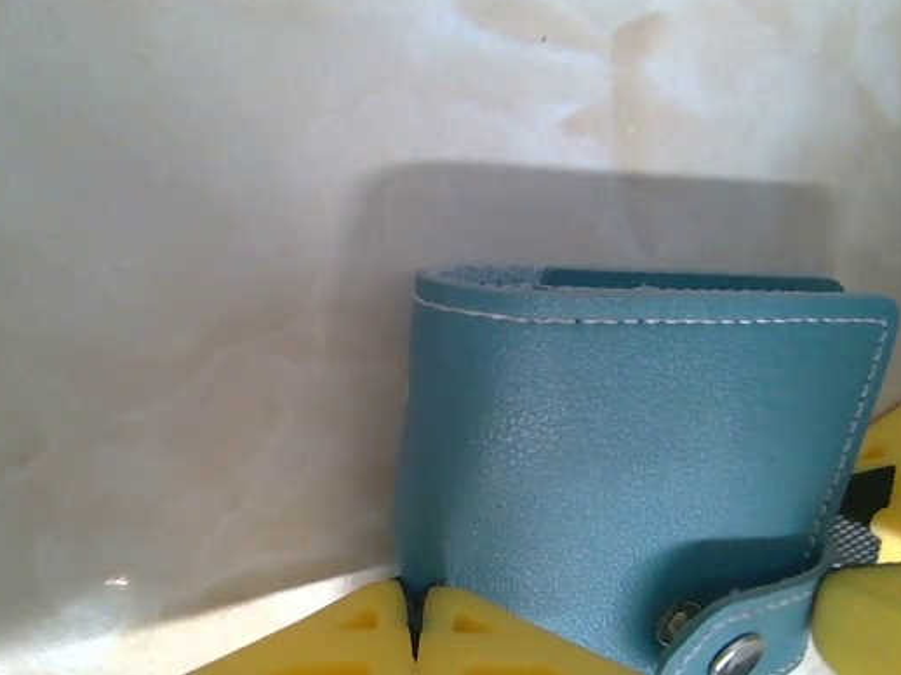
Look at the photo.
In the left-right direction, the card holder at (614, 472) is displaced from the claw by 1.0 inches right.
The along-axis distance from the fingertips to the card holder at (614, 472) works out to 0.3 inches.
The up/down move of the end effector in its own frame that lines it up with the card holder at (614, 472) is 0.8 inches up.
